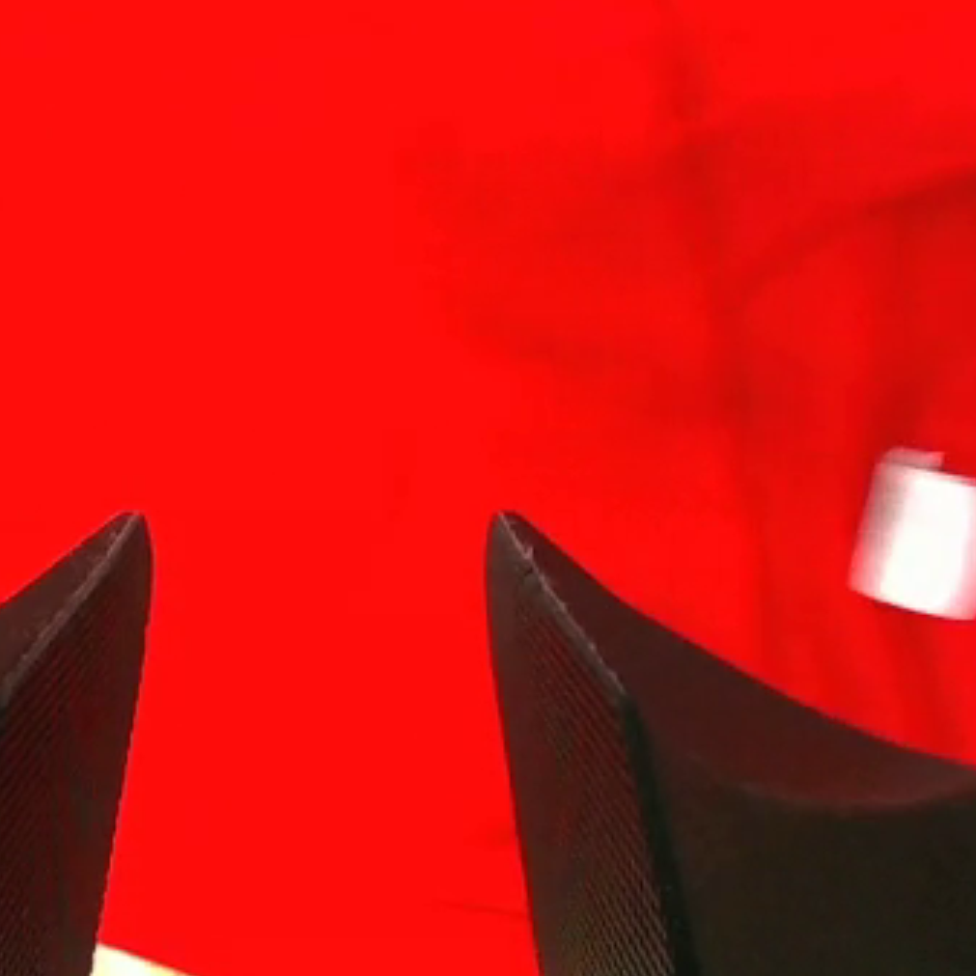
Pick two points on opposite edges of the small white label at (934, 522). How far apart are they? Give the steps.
Actual size: about 2.7 cm
Edge pixels: (913, 608), (947, 473)
Size in the image = sqrt((947 - 913)^2 + (608 - 473)^2) = 139 px
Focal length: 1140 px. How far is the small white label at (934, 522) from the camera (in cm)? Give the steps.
Depth = focal length * actual size / size in the image = 1140 * 2.7 / 139 = 22.1 cm
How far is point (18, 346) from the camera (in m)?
0.287
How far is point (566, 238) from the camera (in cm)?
22.6
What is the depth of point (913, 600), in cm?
21.4
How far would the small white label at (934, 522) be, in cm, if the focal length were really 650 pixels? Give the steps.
Depth = focal length * actual size / size in the image = 650 * 2.7 / 139 = 12.6 cm
